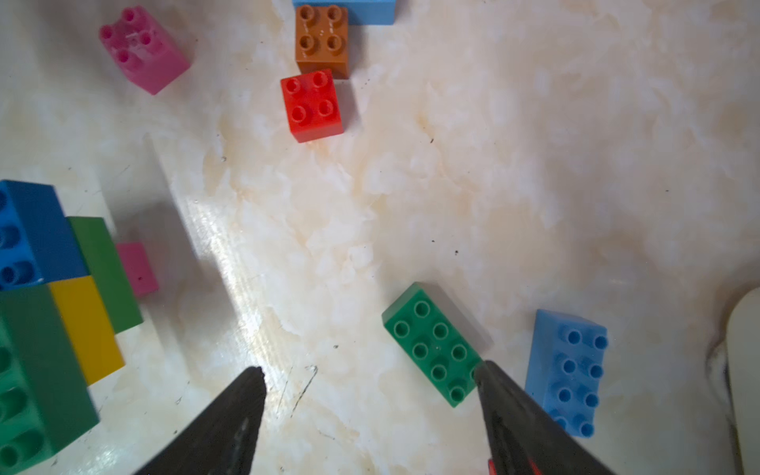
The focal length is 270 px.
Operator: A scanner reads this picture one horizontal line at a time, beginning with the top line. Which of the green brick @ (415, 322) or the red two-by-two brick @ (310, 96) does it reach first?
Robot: The red two-by-two brick.
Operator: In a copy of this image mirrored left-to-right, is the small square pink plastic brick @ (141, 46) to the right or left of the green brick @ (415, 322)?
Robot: Right.
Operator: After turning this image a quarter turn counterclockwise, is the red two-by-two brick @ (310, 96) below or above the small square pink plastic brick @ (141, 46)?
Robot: Above.
